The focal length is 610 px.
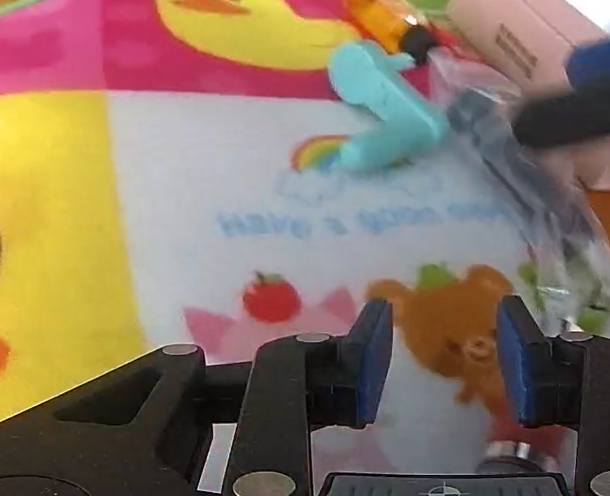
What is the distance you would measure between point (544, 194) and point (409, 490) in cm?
19.9

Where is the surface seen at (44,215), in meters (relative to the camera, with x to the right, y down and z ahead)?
(-0.087, -0.008, 0.189)

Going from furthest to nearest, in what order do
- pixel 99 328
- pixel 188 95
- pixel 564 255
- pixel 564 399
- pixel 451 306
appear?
pixel 188 95, pixel 564 255, pixel 451 306, pixel 99 328, pixel 564 399

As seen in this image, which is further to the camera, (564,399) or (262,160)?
(262,160)

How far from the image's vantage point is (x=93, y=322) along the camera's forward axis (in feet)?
0.546

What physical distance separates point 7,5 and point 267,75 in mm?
161

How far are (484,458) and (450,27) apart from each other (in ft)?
1.032

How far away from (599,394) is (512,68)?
0.290 m

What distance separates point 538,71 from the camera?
30.3 cm

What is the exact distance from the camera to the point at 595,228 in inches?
9.21

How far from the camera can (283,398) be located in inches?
3.30

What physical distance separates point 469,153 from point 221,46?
0.441 feet

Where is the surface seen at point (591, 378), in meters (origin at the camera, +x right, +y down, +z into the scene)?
(0.041, 0.020, 0.081)

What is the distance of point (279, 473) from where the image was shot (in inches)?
2.73

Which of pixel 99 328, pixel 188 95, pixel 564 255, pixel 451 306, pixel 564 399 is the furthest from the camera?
pixel 188 95

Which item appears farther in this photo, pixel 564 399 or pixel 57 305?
pixel 57 305

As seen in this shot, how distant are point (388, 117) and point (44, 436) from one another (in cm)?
22.2

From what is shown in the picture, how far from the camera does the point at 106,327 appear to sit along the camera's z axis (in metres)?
0.167

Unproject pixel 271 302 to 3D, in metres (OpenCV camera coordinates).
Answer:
(-0.010, 0.017, 0.187)

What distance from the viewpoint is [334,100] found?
0.281 metres

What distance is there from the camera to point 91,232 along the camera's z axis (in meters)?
0.189

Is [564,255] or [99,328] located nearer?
[99,328]

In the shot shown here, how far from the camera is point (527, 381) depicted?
0.096 metres
